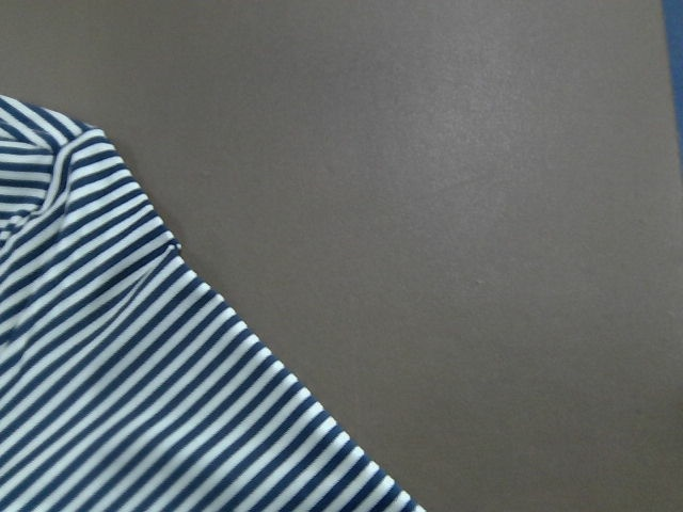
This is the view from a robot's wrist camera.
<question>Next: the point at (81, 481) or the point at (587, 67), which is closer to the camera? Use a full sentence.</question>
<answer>Of the point at (587, 67) and the point at (81, 481), the one nearer the lens is the point at (81, 481).</answer>
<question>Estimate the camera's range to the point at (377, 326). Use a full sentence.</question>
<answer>The photo places the point at (377, 326) at a depth of 16.8cm.</answer>
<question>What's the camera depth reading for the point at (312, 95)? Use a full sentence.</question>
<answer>In camera coordinates, the point at (312, 95) has a depth of 18.9cm.</answer>
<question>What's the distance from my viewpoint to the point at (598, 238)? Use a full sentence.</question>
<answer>The point at (598, 238) has a depth from the camera of 17.0cm.</answer>
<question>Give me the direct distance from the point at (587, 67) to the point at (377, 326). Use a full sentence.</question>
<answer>distance from the point at (587, 67) to the point at (377, 326) is roughly 12.5cm</answer>
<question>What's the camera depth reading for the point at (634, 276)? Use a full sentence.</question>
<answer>The photo places the point at (634, 276) at a depth of 16.6cm.</answer>
